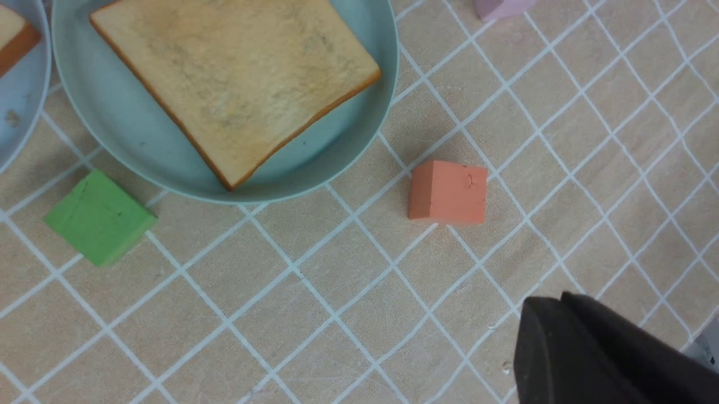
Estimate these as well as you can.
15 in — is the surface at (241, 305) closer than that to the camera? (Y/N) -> Y
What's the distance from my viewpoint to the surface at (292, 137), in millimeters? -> 300 mm
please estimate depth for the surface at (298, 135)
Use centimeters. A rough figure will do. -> 31 cm
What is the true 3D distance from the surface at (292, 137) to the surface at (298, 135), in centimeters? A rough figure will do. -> 1 cm
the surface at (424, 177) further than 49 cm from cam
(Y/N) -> N
